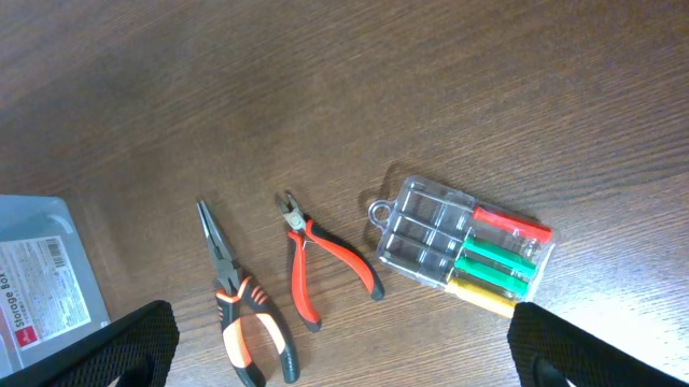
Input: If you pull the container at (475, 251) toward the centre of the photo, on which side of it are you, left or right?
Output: Left.
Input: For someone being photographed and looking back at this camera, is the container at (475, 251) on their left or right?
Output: Left.
